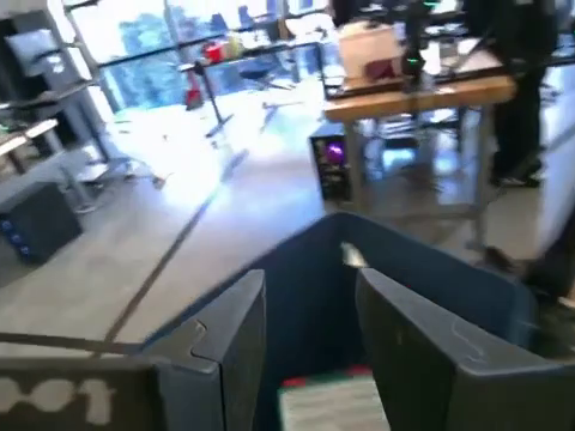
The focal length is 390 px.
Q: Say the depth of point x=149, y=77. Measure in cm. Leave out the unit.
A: 503
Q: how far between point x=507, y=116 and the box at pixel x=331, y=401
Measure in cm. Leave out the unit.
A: 209
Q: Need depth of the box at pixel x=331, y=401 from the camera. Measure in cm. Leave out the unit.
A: 53
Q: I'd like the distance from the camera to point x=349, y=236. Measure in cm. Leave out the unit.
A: 54
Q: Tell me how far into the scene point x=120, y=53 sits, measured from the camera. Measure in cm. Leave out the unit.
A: 491
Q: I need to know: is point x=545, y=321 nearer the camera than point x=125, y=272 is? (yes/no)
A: yes
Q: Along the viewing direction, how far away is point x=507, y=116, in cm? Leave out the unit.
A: 211
